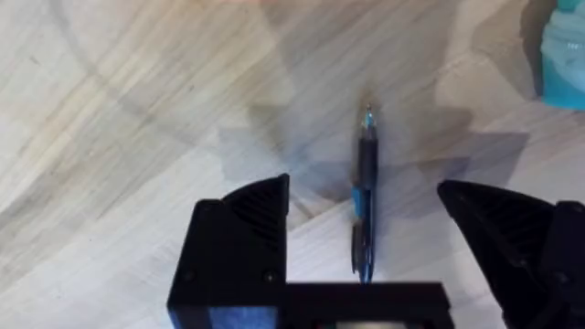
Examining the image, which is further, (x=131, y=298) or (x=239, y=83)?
(x=131, y=298)

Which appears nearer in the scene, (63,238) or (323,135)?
(323,135)

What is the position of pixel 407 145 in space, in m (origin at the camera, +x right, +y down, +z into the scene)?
(0.071, -0.013, 0.201)

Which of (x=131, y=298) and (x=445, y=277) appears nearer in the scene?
(x=445, y=277)

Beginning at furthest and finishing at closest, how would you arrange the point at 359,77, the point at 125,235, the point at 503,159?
the point at 125,235, the point at 503,159, the point at 359,77

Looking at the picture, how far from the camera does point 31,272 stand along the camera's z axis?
0.274 m

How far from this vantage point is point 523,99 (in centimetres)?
18.3

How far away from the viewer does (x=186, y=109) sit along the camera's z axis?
0.633 feet

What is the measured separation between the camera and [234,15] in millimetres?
165

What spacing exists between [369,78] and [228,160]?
9.8 cm

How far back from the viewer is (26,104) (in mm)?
194

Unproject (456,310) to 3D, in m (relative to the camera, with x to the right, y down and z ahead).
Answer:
(0.141, 0.120, 0.281)

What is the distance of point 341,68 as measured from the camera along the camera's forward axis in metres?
0.178

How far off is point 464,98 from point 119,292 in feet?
0.983

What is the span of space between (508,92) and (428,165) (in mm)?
58

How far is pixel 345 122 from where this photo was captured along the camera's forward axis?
19.4cm

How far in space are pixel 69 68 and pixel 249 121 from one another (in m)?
0.102

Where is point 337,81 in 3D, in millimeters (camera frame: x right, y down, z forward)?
(26, -47, 181)

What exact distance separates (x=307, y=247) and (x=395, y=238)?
64 millimetres

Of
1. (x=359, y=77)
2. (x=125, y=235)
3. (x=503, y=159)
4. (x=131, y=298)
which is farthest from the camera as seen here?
(x=131, y=298)

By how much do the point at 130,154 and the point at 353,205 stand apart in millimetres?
149

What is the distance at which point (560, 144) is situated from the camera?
7.77 inches

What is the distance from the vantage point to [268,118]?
0.637 feet
